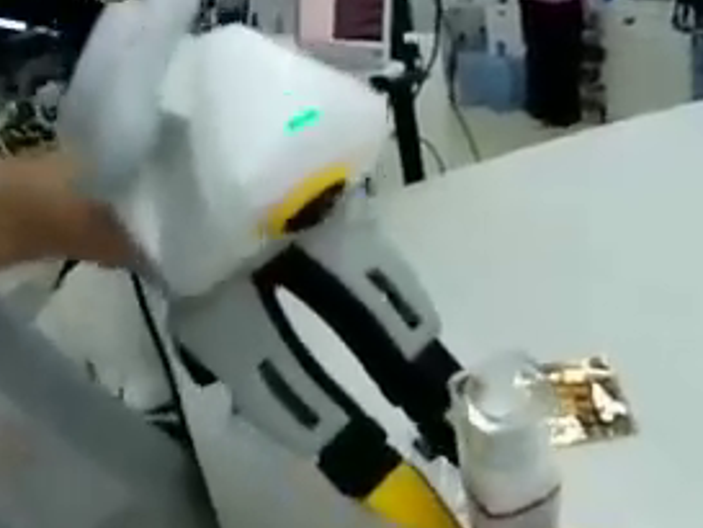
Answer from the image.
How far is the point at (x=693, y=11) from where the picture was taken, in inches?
68.9 inches
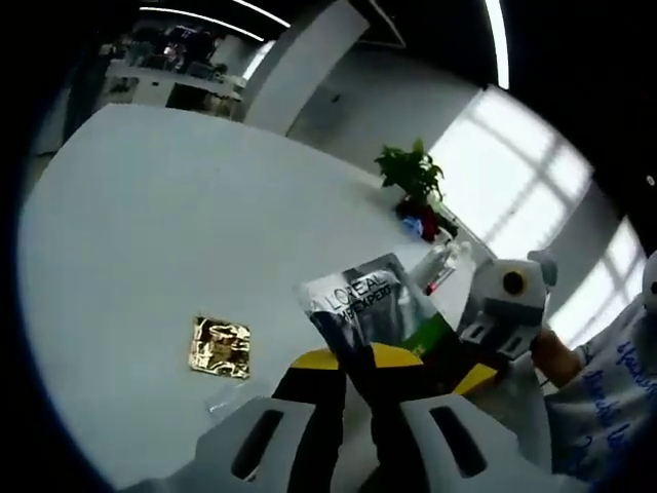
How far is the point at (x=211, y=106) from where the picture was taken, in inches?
87.1 inches
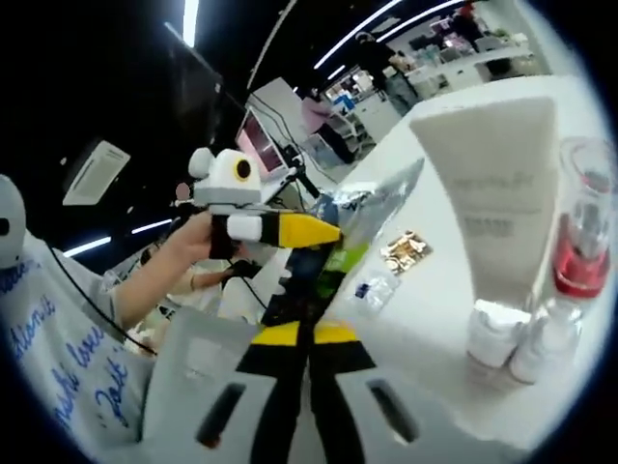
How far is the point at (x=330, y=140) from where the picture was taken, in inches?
131.7 inches
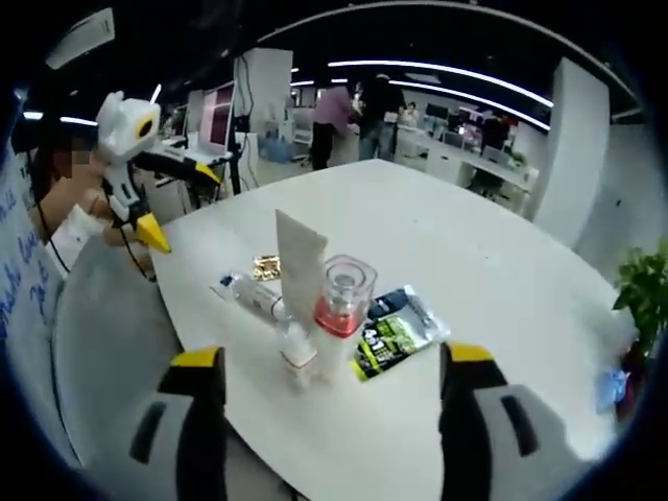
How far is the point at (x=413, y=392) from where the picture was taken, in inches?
8.5 inches
